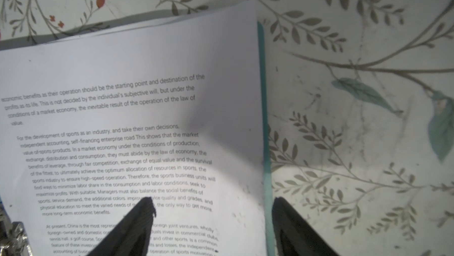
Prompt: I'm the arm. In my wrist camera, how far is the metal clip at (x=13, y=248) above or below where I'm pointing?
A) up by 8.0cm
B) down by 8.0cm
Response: B

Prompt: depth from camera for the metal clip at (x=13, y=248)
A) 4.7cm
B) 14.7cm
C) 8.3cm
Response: B

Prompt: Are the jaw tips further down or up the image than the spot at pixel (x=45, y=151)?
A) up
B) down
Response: B

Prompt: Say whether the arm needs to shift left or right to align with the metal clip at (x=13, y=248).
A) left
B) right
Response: A

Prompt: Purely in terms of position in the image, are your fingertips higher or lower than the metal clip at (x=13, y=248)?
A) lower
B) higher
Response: B

